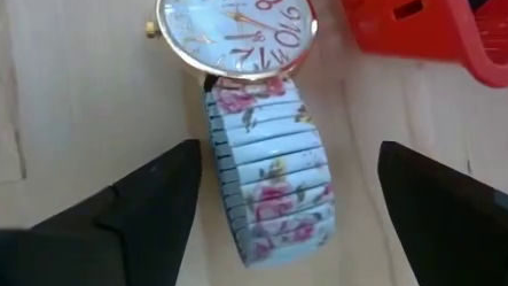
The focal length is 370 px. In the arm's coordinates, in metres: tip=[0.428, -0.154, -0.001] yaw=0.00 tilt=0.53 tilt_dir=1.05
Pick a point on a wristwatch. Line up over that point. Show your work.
Wristwatch: pixel (254, 102)
Going straight down, the gripper lands at: (290, 155)
Offset right in the image ≈ -0.018 m
Offset up in the image ≈ 0.014 m
Image right, in the arm's axes = (cos(yaw), sin(yaw)) = (cos(0.00), sin(0.00)) = (1.000, 0.000)
Image up, in the arm's axes = (-sin(yaw), cos(yaw)) = (0.000, 1.000)
Move = offset right · image right + offset up · image up = -0.018 · (1.000, 0.000) + 0.014 · (0.000, 1.000) = (-0.018, 0.014) m
Target = tip + move = (0.428, -0.154) + (-0.018, 0.014) = (0.410, -0.140) m
Distance to move = √((-0.018)² + 0.014²) = 0.023 m
Lined up before the move (within 0.02 m)? 0.023 ≥ 0.02, so no
